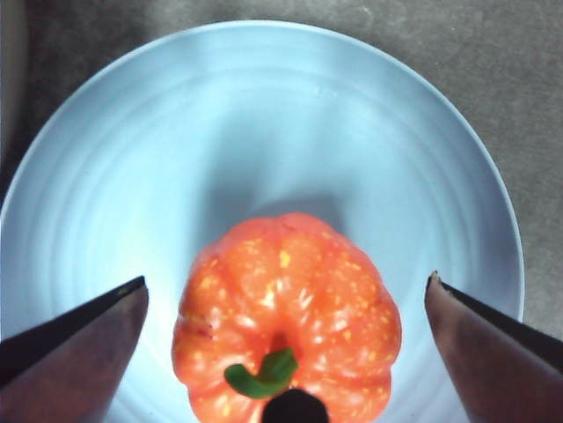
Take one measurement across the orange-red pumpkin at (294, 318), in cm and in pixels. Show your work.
Physical size ≈ 7.0 cm
Edge pixels: (179, 318), (398, 318)
Apparent size = 398 - 179 = 219 px
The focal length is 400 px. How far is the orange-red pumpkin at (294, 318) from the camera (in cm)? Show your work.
Depth = focal length · physical size / apparent size = 400 · 7.0 / 219 = 12.8 cm
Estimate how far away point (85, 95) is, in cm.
15.0
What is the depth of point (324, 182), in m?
0.175
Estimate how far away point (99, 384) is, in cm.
9.8
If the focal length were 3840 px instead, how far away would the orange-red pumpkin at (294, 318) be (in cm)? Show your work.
Depth = focal length · physical size / apparent size = 3840 · 7.0 / 219 = 122.7 cm
